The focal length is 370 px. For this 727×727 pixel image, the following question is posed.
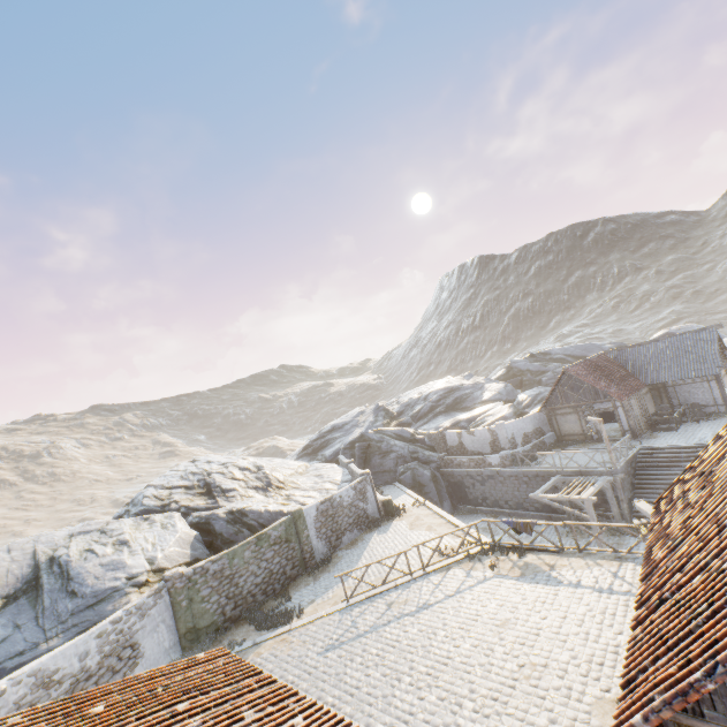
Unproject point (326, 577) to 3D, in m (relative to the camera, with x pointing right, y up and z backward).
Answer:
(-1.82, -10.62, -18.04)

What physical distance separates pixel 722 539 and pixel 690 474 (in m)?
4.45

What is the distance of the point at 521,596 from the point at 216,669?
32.8ft

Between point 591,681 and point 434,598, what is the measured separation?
5.91 metres

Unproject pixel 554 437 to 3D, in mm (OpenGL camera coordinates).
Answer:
(15492, -6104, -29869)

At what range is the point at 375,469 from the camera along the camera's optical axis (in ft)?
110

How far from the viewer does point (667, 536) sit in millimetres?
7785

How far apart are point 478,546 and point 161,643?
13.6 m

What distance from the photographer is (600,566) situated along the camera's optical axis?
43.0ft

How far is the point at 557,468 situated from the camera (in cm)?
2418

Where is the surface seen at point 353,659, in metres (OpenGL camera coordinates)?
(-0.34, -9.68, -11.91)

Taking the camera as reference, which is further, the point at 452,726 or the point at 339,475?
the point at 339,475

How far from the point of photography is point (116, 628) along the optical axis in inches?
515

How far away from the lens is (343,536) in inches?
848

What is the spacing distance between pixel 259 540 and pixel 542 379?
127ft

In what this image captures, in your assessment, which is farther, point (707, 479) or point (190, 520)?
point (190, 520)

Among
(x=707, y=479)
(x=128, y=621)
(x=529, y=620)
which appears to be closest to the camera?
(x=707, y=479)

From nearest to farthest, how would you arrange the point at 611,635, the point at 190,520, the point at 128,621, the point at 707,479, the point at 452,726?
the point at 707,479
the point at 452,726
the point at 611,635
the point at 128,621
the point at 190,520

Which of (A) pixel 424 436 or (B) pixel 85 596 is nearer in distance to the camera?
(B) pixel 85 596

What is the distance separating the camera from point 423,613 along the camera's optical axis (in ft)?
43.5

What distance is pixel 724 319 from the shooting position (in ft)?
192

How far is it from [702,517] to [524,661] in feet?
21.2

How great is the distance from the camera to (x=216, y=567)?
641 inches
